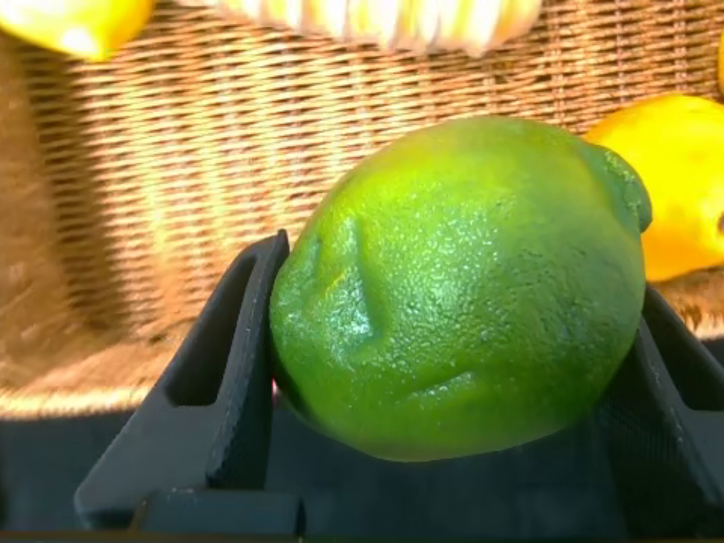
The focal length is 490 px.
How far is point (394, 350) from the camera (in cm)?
7.9
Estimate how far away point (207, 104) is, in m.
0.22
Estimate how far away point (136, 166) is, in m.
0.22
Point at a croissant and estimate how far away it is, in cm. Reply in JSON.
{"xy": [417, 24], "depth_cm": 18.2}
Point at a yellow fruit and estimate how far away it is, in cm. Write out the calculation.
Position in the image: (677, 134)
Edges: (651, 98), (723, 262)
Size in the image = √((723 − 651)² + (262 − 98)²) = 179 px
Physical size ≈ 6.2 cm
Distance from the camera = focal length × physical size / size in the image = 490 × 6.2 / 179 = 17.0 cm
